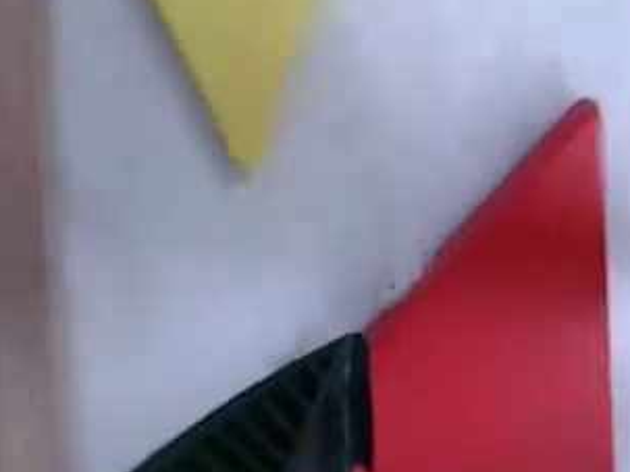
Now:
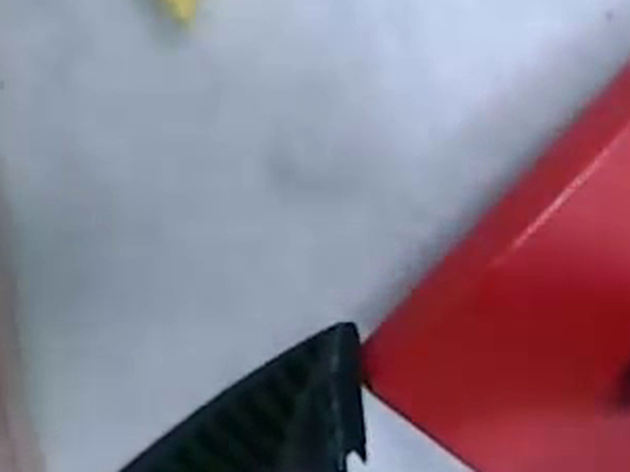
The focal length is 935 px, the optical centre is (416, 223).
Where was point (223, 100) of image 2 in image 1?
[269, 225]
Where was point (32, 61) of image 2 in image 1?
[111, 184]
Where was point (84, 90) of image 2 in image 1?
[152, 210]
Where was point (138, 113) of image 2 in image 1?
[196, 231]
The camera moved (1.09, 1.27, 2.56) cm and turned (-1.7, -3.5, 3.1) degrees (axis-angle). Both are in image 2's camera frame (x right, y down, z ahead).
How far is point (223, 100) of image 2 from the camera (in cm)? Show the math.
Match in image 1: (269, 225)
Lens distortion: small
Corrected for the turn = (269, 225) rotated by (1.7, 3.5, -3.1) degrees = (327, 204)
Parallax in x = 327 - 223 = 104 px
Pixels from centre = 327 - 416 = -89 px
Depth = (focal length * move right - pixels from centre * move ahead) / parallax = (935 * 1.09 - (-89) * 2.56) / 104 = (1019.15 - (-227.84)) / 104 = 1246.99 / 104 = 12.0 cm
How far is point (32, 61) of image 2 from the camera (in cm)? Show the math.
Match in image 1: (111, 184)
Lens distortion: small
Corrected for the turn = (111, 184) rotated by (1.7, 3.5, -3.1) degrees = (170, 172)
Parallax in x = 170 - 32 = 138 px
Pixels from centre = 170 - 416 = -246 px
Depth = (focal length * move right - pixels from centre * move ahead) / parallax = (935 * 1.09 - (-246) * 2.56) / 138 = (1019.15 - (-629.76)) / 138 = 1648.91 / 138 = 11.9 cm
